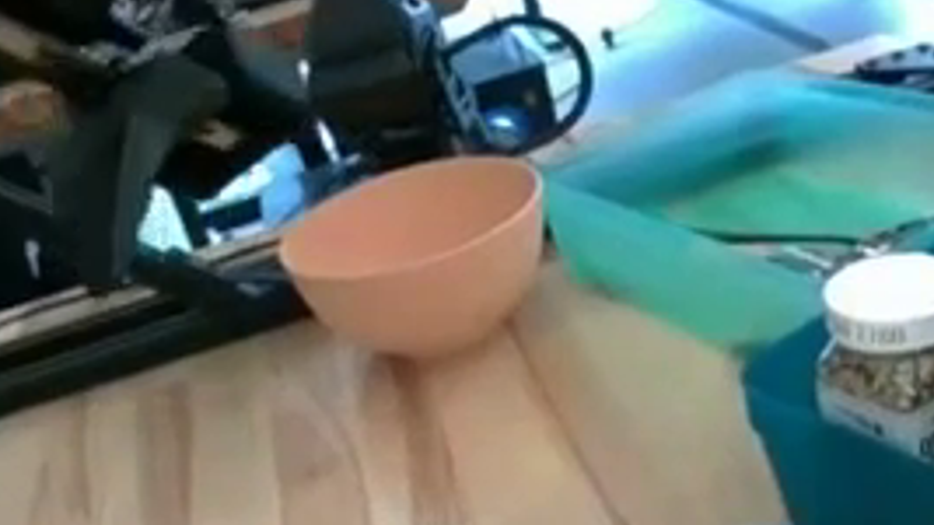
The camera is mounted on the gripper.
Width-wise, the peach bowl comes in at 5.8in.
In this image, the depth of the white-capped jar near (928, 358) is roughly 14.2in.
The distance from the camera to the peach bowl is 22.9in.
